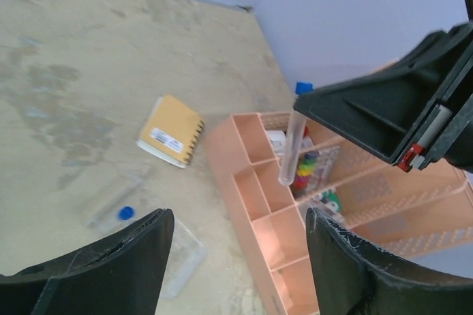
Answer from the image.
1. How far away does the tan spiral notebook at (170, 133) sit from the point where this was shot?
45.1 cm
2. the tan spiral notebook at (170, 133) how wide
8.2 cm
